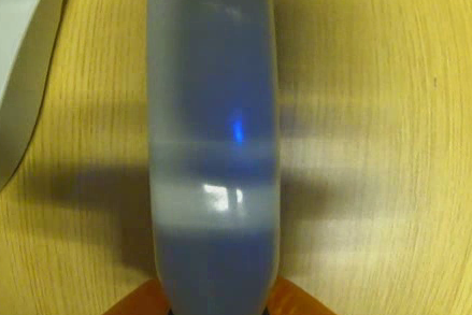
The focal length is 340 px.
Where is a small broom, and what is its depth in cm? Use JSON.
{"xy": [213, 112], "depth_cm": 8.9}
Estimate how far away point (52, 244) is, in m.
0.16
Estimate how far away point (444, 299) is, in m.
0.15
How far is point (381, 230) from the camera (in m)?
0.15
